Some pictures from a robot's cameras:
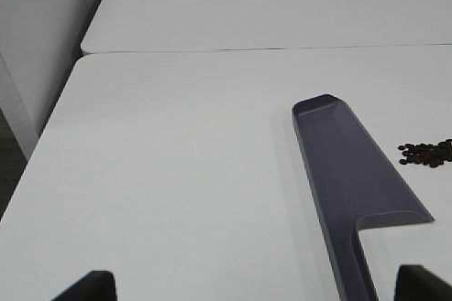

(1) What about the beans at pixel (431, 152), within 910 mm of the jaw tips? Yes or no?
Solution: yes
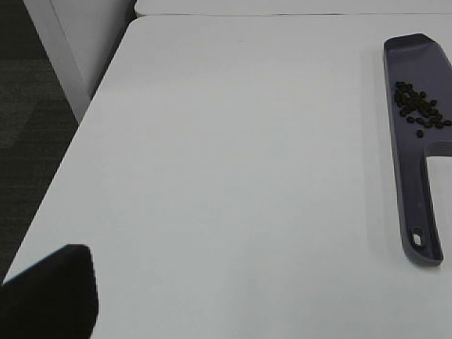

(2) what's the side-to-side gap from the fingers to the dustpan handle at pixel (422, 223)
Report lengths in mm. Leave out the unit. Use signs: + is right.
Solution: 128
